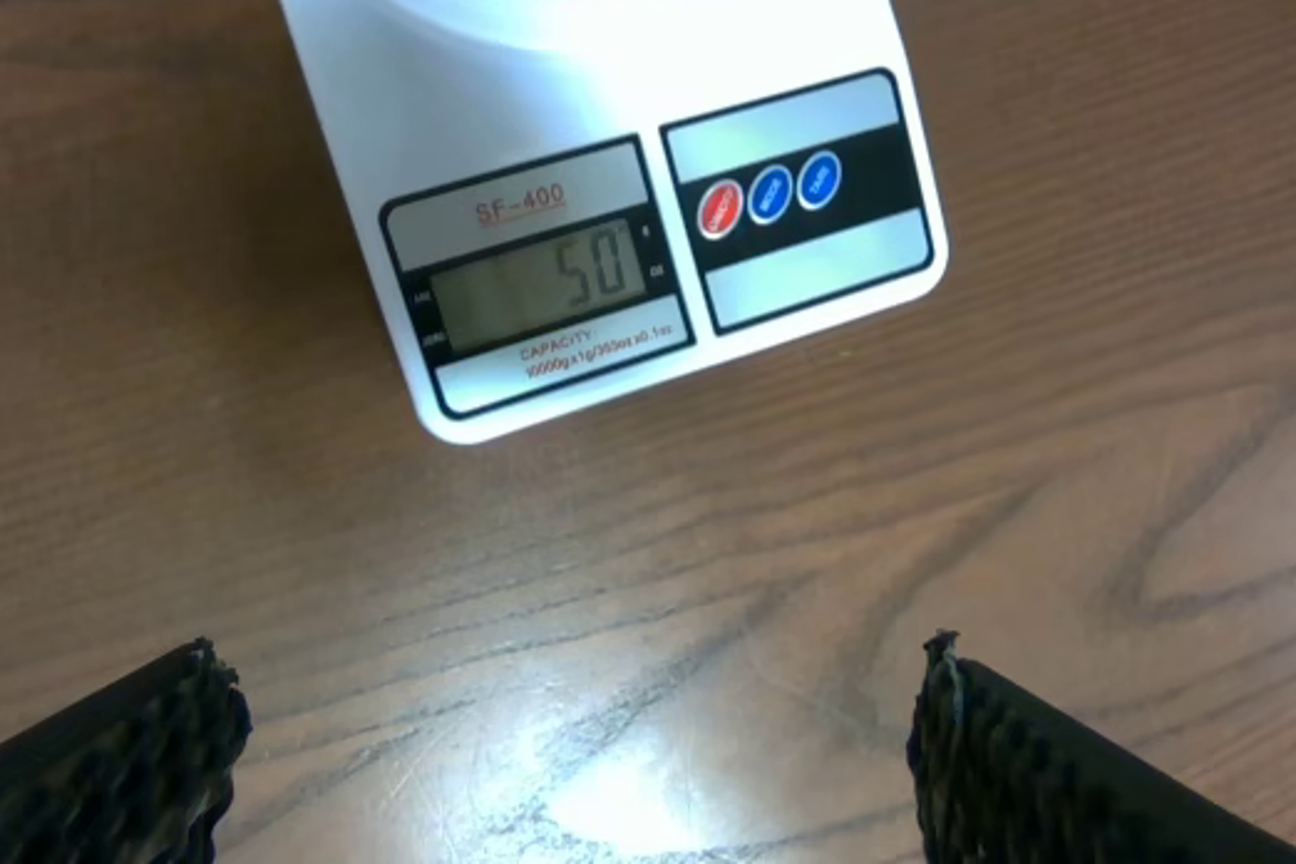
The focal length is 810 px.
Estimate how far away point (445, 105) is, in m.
0.19
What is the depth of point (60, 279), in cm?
19.8
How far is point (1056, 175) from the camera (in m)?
0.25
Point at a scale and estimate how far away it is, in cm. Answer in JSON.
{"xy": [624, 140], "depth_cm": 20.2}
